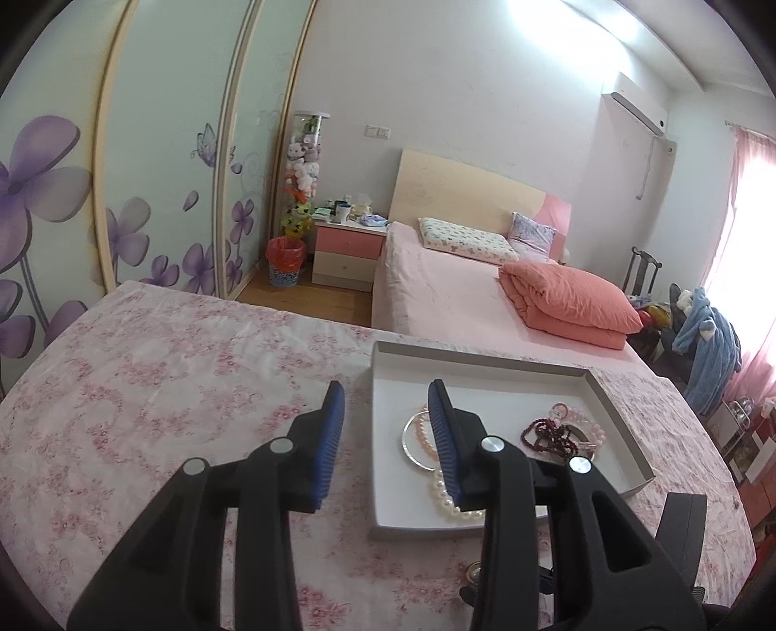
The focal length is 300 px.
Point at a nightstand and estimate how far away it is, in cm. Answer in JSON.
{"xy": [348, 248], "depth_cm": 192.8}
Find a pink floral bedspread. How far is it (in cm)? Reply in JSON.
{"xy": [160, 377], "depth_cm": 24.3}
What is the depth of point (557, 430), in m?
0.28
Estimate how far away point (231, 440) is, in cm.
21.6
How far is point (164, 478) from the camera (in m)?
0.16
